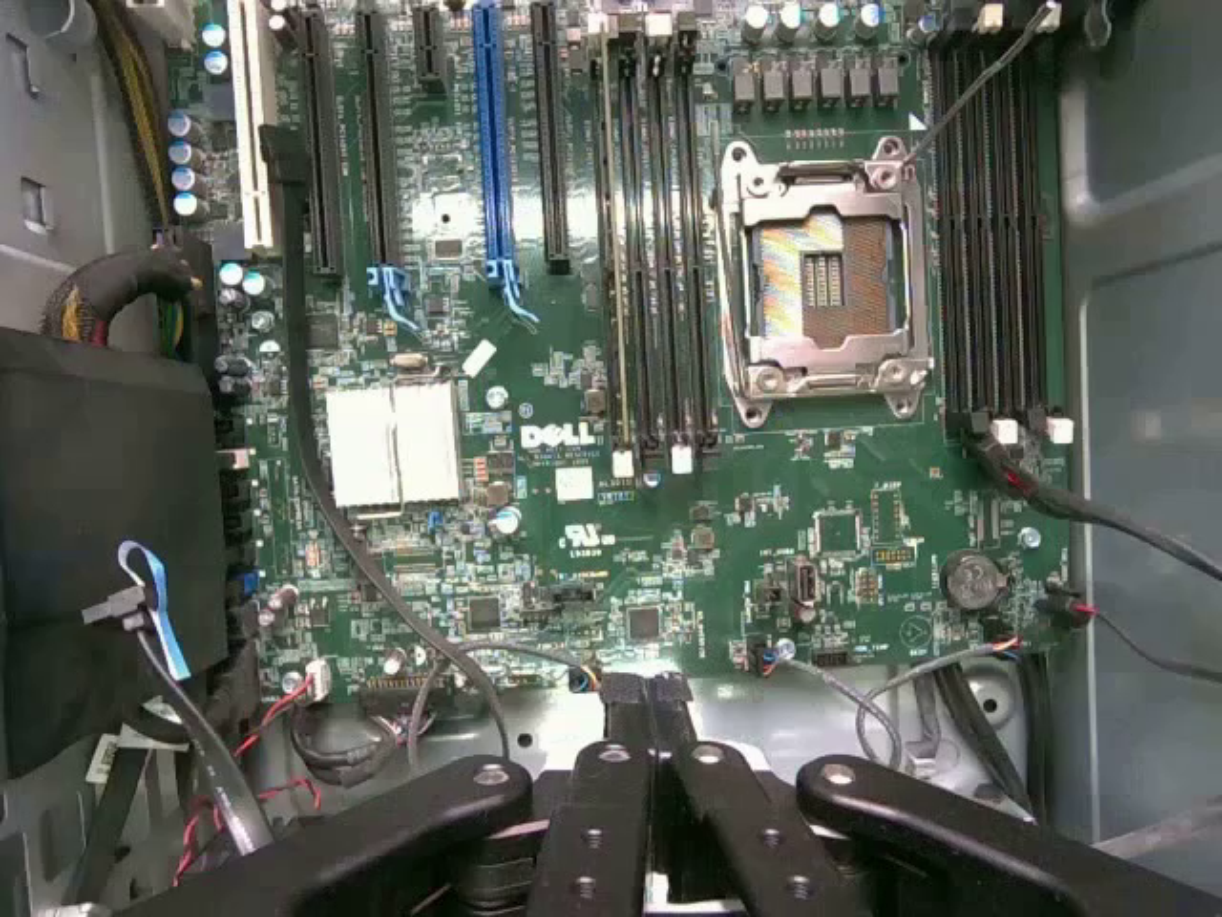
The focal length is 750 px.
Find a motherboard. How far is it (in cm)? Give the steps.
Location: (663, 342)
Edges: (217, 352), (1060, 312)
Size in the image = √((1060 − 217)² + (352 − 312)²) = 844 px
Physical size ≈ 31.5 cm
Distance = focal length × physical size / size in the image = 750 × 31.5 / 844 = 28.0 cm
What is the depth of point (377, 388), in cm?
27.4
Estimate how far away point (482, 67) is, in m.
0.27
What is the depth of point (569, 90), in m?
0.27
